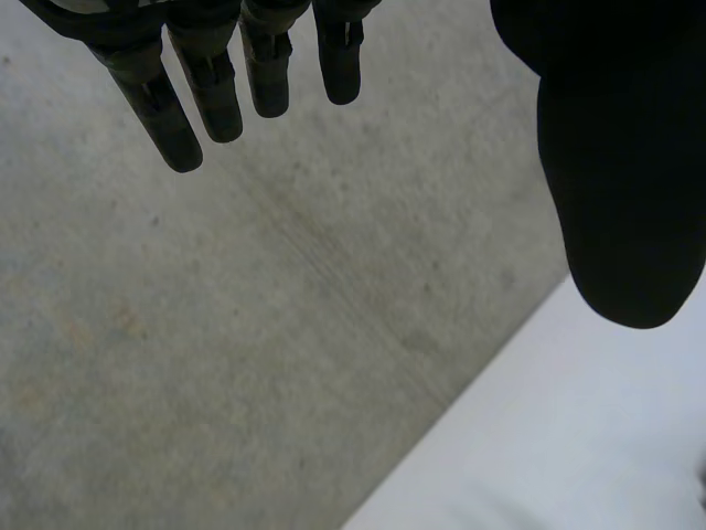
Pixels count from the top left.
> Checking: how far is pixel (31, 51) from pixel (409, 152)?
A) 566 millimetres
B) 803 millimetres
A)
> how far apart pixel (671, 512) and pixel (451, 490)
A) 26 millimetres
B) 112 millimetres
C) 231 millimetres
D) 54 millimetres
C)
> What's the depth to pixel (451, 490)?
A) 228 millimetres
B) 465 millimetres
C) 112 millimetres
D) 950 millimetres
B)
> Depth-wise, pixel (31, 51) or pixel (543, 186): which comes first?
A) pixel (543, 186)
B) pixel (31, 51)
B)
